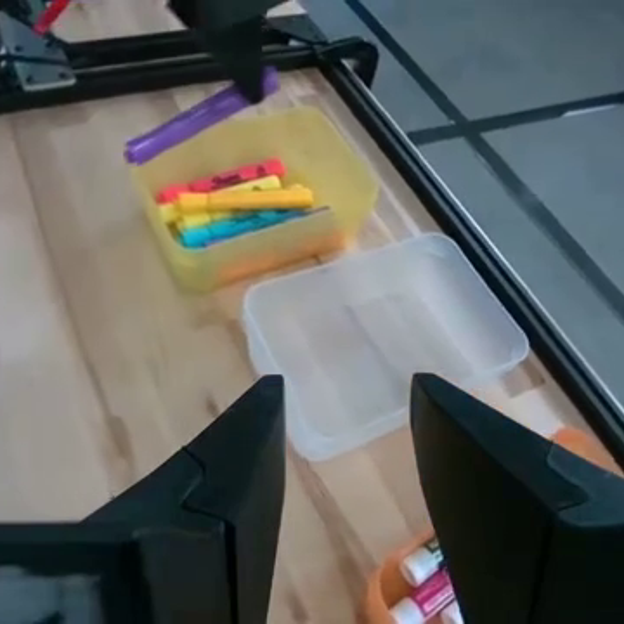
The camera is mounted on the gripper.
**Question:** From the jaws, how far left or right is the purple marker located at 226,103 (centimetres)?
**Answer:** left 6.7

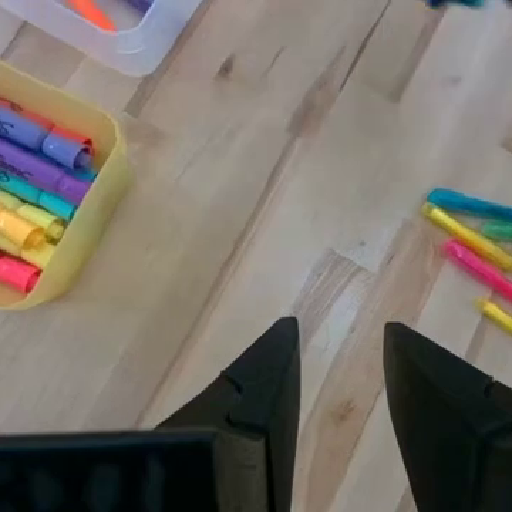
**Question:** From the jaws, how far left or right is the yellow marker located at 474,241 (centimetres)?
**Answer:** right 11.6

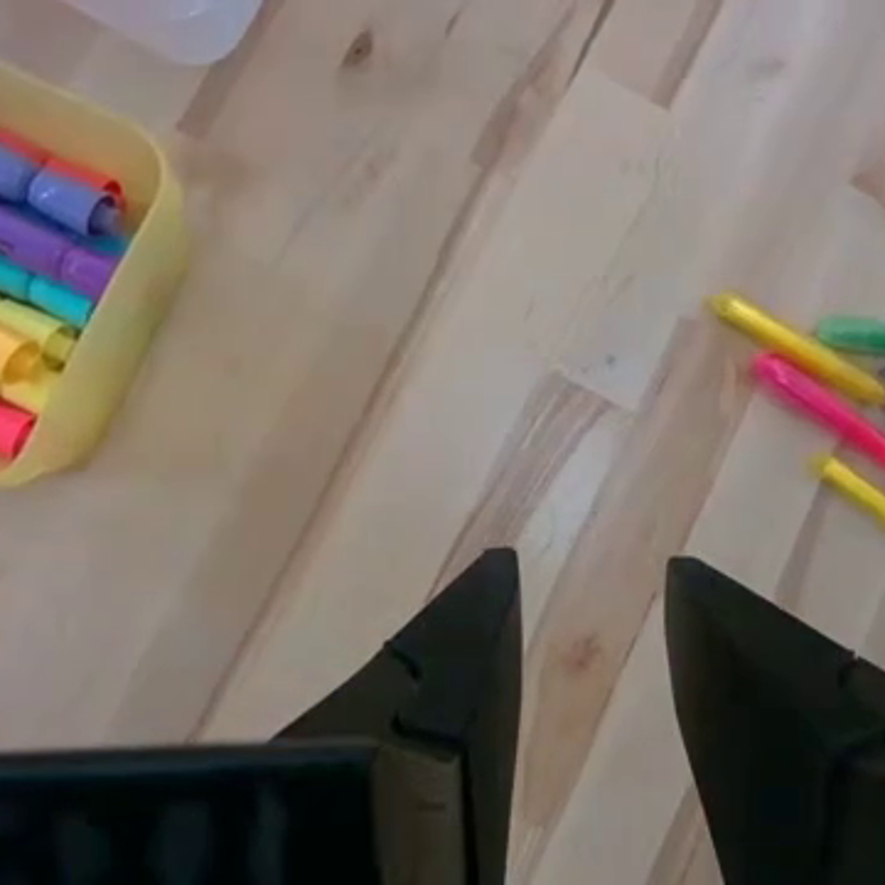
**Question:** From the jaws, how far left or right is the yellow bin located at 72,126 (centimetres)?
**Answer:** left 16.8

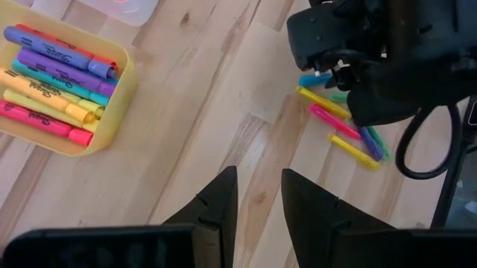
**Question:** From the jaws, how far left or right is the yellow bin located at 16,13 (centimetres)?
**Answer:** left 26.4

